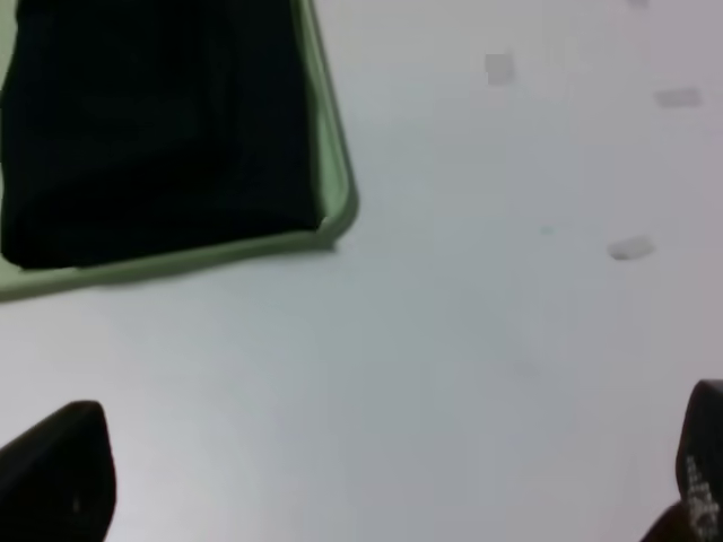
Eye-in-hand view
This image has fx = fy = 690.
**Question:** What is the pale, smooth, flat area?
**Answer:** A white surface, like a tabletop

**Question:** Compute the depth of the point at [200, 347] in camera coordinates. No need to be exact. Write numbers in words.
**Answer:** Thirty-nine centimetres

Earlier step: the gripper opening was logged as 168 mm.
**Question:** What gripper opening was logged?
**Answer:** 168 mm

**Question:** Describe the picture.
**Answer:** A pale green tray-like container holding dark material sits on a white surface with a few small grey marks, and black gripper parts show at the bottom corners.

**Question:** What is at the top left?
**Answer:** It is a light green tray-like container with something black in it.

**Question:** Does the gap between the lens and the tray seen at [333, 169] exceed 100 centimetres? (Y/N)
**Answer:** N

